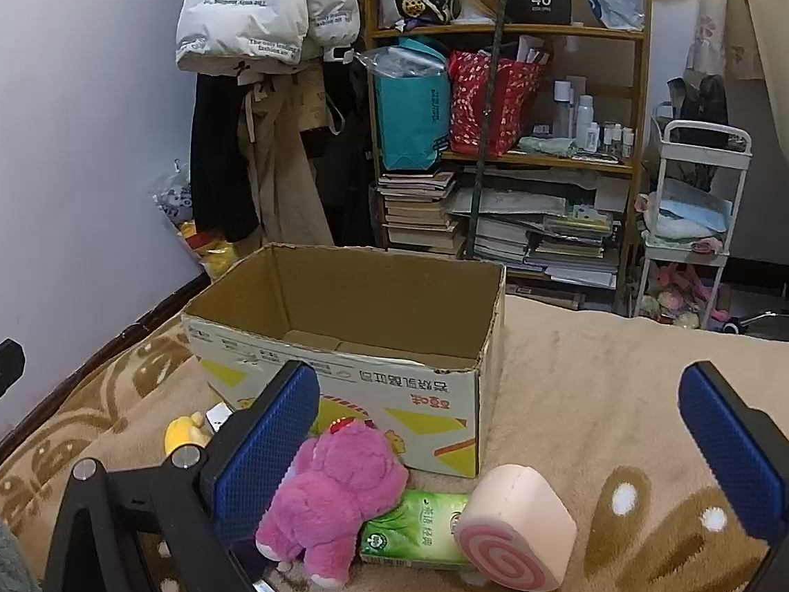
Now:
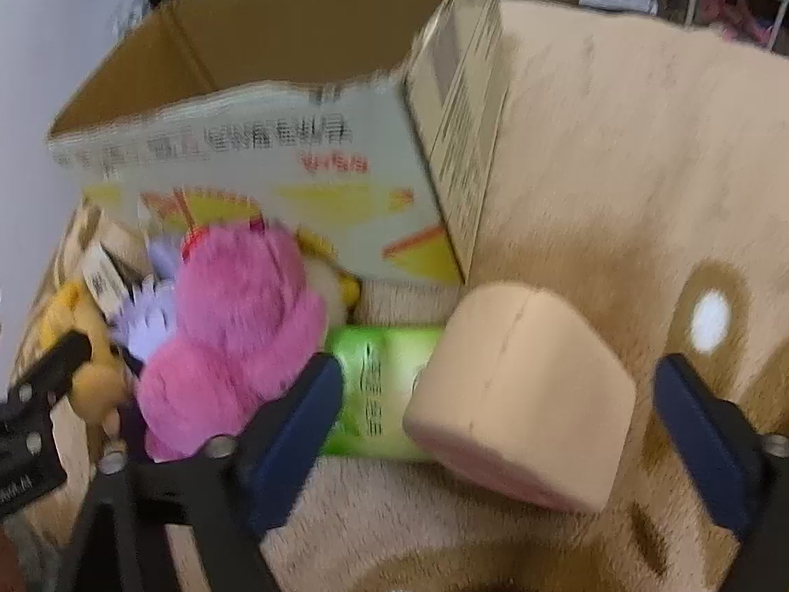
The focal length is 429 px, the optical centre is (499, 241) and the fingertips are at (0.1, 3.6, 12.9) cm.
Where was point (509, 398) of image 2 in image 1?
[518, 508]
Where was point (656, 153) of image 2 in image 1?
[595, 408]
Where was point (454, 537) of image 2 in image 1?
out of view
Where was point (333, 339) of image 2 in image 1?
[405, 493]
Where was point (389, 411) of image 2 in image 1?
[437, 533]
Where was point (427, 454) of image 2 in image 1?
[459, 553]
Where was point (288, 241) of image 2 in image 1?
[384, 436]
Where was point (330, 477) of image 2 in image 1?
[382, 579]
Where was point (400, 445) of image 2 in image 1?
[442, 550]
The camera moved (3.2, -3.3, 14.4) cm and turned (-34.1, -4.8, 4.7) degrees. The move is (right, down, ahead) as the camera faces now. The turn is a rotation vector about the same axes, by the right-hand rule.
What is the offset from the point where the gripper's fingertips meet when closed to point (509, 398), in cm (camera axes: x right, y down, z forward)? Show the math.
Same point in image 1: (518, 508)
Lens distortion: too large to triangulate
Depth ≈ 10.0 cm
Right of the camera ≈ 0.2 cm
Down from the camera ≈ 3.8 cm
Offset = (right, down, depth) - fingertips = (0.2, 3.8, 10.0) - (0.1, 3.6, 12.9) = (0.1, 0.2, -2.9) cm
Would the fingertips close on that exact spot? maybe
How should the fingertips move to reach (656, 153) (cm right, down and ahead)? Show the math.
Same point in image 1: (595, 408)
Lens distortion: small
With the camera's turn undone = (595, 408) rotated by (34.1, 4.8, -4.7) degrees = (632, 134)
Parallax in x = 632 - 656 = -24 px
Pixels from centre = 632 - 499 = 133 px
Depth = (focal length × move right - pixels from centre × move ahead) / parallax = (429 × 3.2 - 133 × 14.4) / (-24) = (1372.8 - 1915.2) / (-24) = -542.4 / (-24) = 22.6 cm
Right of the camera ≈ 8.9 cm
Down from the camera ≈ -4.9 cm
Offset = (right, down, depth) - fingertips = (8.9, -4.9, 22.6) - (0.1, 3.6, 12.9) = (8.8, -8.5, 9.7) cm
Would the fingertips close on that exact spot? no
